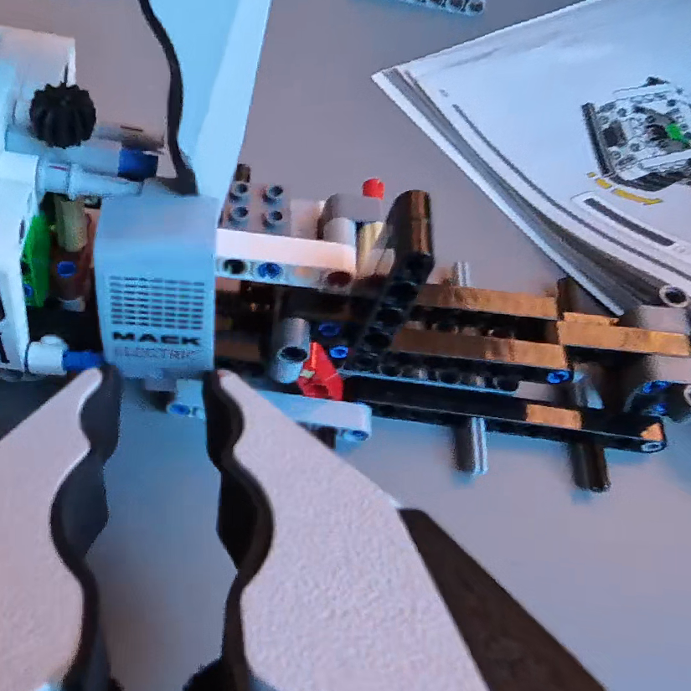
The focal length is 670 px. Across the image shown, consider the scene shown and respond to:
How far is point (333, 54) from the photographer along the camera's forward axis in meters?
0.29

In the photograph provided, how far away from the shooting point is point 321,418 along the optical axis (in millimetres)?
181

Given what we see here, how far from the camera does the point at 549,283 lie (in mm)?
243

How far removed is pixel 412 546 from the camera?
0.297ft

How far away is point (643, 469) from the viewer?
209 mm

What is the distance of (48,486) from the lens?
0.292 feet

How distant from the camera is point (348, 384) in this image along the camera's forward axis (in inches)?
7.61

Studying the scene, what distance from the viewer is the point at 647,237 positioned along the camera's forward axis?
24.5 centimetres
